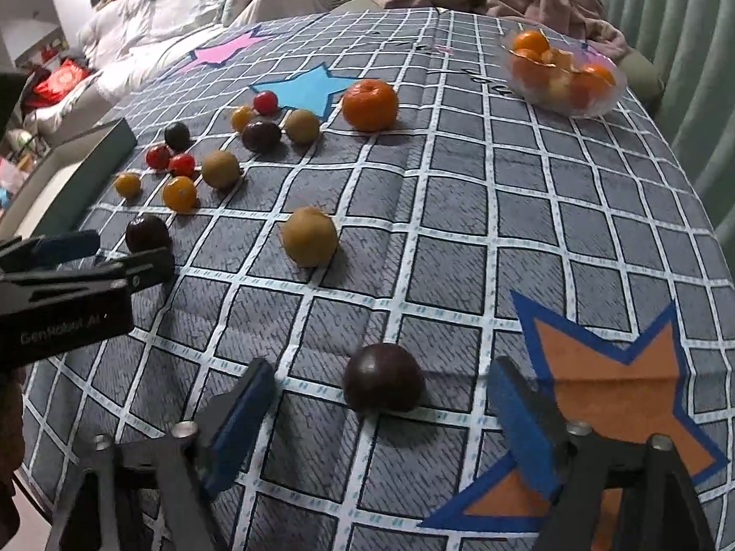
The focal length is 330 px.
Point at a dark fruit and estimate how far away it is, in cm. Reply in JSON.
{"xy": [383, 377], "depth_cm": 10.3}
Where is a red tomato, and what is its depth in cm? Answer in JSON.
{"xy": [180, 165], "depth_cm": 19.1}
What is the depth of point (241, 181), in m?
0.191
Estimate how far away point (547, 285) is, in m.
0.138
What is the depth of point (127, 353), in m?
0.130
